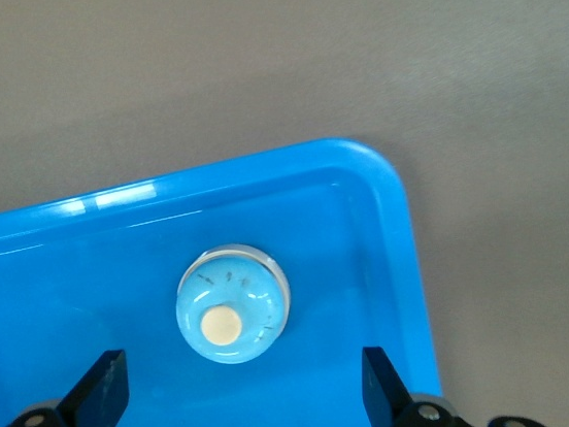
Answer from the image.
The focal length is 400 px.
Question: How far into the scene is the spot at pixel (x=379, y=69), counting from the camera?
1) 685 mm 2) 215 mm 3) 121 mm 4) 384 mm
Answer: 2

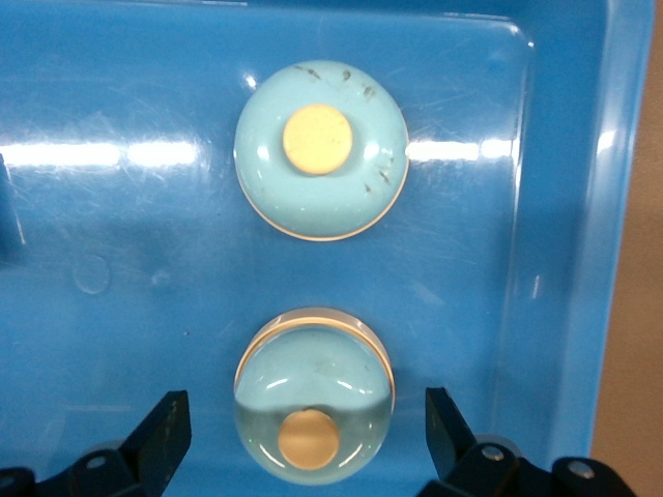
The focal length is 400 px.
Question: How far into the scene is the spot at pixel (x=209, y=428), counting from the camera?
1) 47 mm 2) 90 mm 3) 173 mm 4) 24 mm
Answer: 3

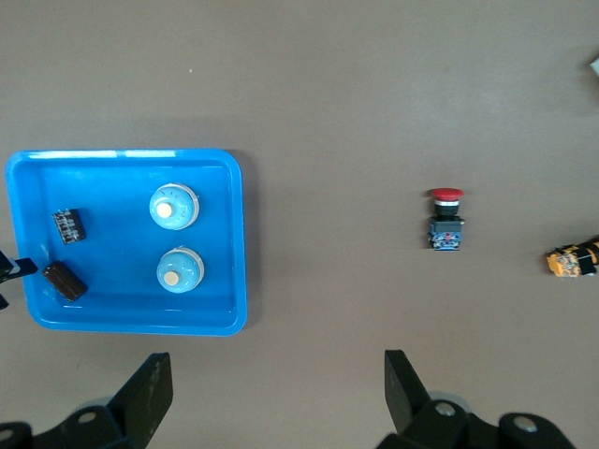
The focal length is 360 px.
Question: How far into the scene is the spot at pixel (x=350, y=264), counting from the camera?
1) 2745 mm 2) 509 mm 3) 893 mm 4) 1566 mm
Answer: 2

